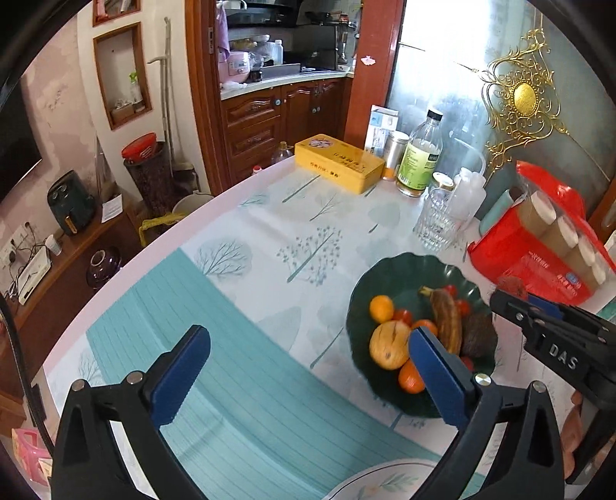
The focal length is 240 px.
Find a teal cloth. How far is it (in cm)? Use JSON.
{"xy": [257, 429], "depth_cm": 21.0}
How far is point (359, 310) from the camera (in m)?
0.289
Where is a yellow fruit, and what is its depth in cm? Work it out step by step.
Location: (381, 306)
Opposite edges: (369, 311), (394, 306)
Size in pixels = √((394 − 369)² + (311 − 306)²) = 25 px
Real size ≈ 3.2 cm
Distance from the camera = focal length × real size ÷ size in pixels = 240 × 3.2 ÷ 25 = 30.7 cm
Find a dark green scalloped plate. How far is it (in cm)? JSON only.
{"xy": [399, 276], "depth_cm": 33.0}
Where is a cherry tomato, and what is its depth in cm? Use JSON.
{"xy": [409, 379], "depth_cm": 22.0}
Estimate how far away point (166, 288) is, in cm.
30.5
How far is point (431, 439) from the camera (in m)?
0.202
